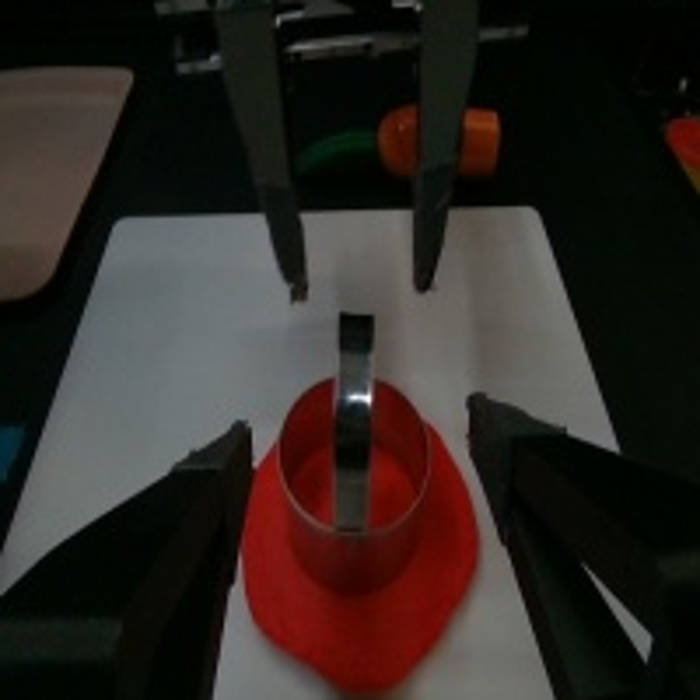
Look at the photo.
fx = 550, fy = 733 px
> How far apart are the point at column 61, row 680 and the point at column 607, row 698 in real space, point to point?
9.2 cm
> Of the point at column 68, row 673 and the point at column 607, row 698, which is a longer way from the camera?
the point at column 607, row 698
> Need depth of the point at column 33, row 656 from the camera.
6.9 cm
